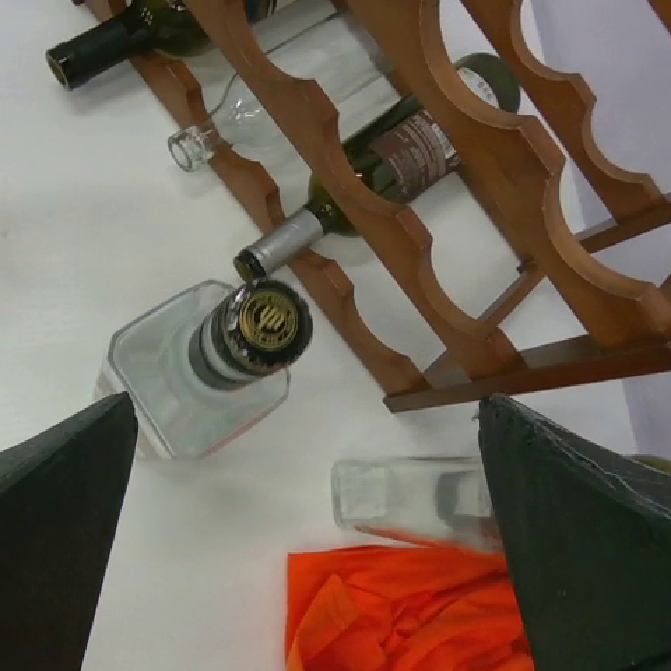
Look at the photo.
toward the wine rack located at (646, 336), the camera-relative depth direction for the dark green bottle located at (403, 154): closer
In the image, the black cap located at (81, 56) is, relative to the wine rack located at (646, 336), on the left.
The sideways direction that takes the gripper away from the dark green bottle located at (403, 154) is left.
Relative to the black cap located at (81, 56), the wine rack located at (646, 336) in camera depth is closer.
